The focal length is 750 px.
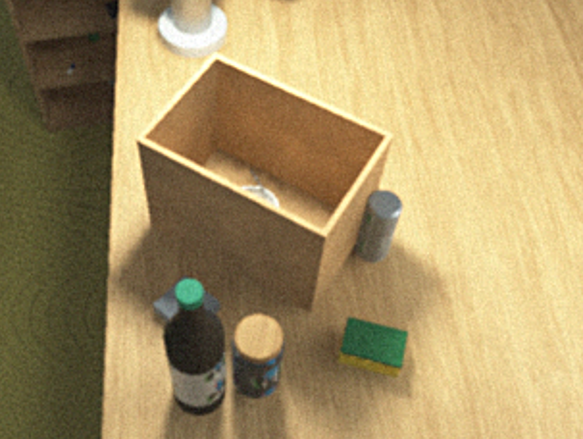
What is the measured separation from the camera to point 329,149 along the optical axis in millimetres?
1147

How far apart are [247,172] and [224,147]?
6.2cm

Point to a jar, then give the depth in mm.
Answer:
(256,357), 948 mm

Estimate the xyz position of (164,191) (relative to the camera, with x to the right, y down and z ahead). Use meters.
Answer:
(-0.189, -0.041, 1.100)

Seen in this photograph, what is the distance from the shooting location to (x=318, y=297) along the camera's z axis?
1.14m

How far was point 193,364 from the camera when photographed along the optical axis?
0.89 metres

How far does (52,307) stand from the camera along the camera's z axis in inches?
82.82

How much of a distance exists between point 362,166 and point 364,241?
0.380ft

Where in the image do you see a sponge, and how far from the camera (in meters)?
[372, 347], 1.075 meters

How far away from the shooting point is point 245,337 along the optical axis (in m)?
0.96

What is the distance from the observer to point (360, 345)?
1076mm

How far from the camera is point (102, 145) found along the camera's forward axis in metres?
2.44

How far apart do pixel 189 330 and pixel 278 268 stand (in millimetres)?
258

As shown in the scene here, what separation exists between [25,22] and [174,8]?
97.2 centimetres

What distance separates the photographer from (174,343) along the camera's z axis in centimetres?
88.1

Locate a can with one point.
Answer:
[378,226]

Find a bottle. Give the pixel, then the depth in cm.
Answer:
[195,353], 88.0 cm

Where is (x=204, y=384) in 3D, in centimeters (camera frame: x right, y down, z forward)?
(-11.1, 21.0, 94.9)
